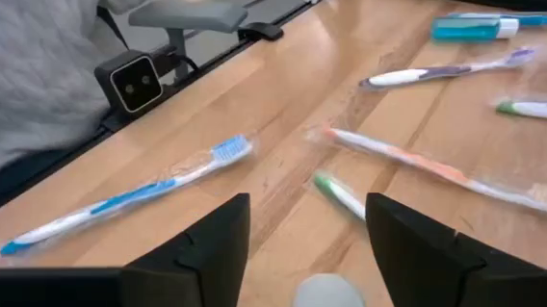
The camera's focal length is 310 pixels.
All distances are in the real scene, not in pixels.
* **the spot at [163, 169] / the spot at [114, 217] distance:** 5.3 centimetres
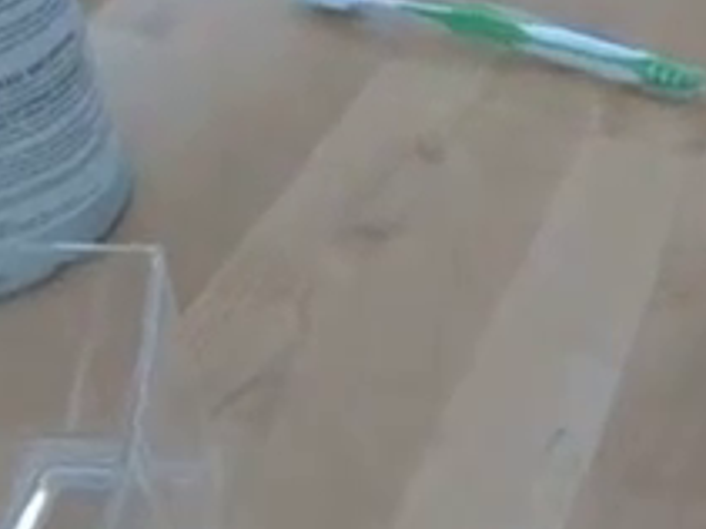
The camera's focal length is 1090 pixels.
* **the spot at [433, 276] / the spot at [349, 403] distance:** 6.1 centimetres
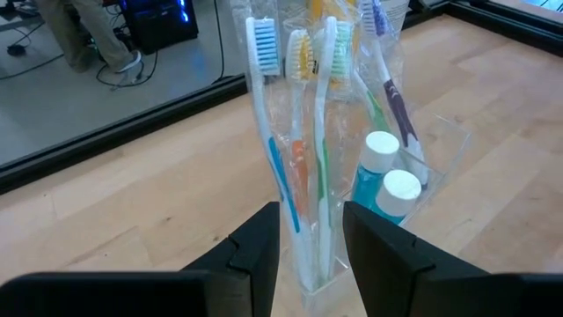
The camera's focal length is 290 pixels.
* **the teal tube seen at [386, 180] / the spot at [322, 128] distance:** 5.4 centimetres
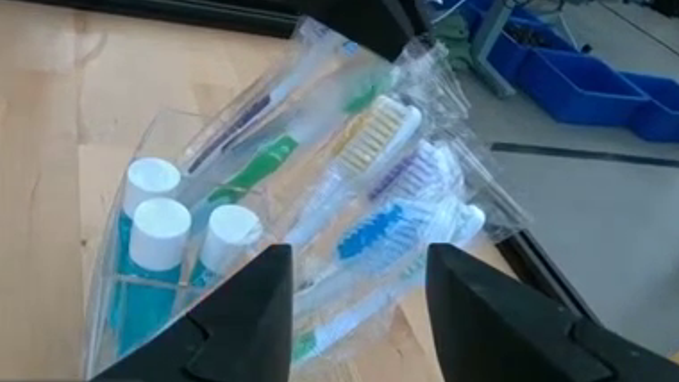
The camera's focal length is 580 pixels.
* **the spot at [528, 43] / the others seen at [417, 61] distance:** 346.9 centimetres
